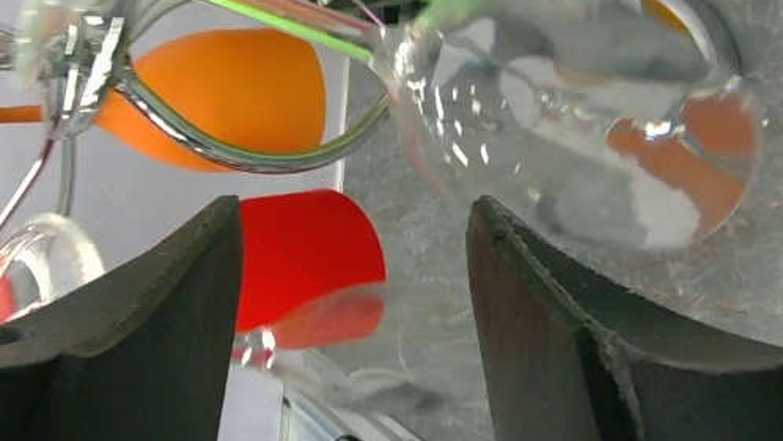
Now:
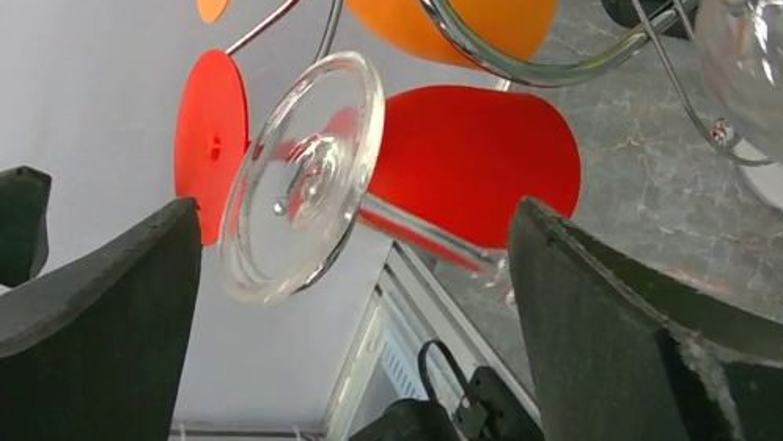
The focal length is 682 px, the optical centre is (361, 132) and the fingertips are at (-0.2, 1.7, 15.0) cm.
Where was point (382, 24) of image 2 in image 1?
[160, 151]
